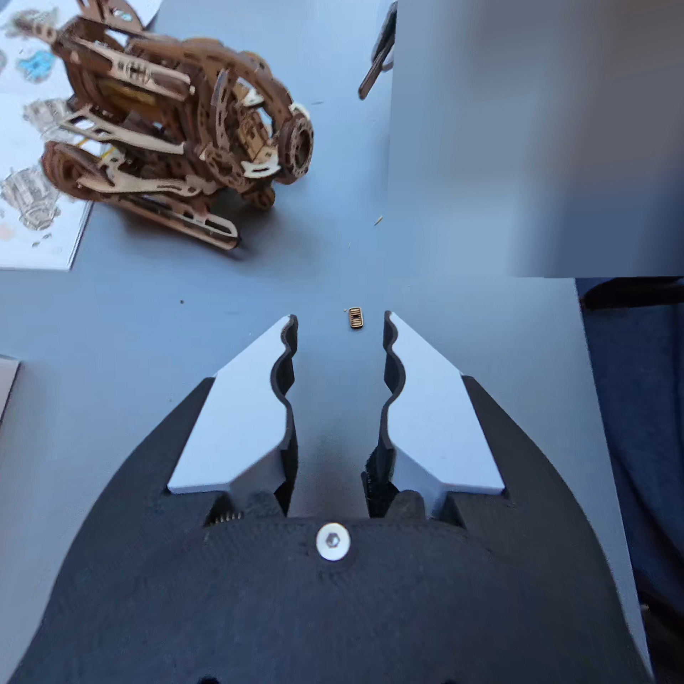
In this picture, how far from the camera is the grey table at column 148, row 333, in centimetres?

17.5

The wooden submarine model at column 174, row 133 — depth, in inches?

5.9

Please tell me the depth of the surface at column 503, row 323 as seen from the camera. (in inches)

7.0

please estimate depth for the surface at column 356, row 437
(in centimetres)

15.7

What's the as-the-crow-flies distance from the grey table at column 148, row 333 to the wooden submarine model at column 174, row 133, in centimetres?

11.1

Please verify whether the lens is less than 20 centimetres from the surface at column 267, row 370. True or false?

True

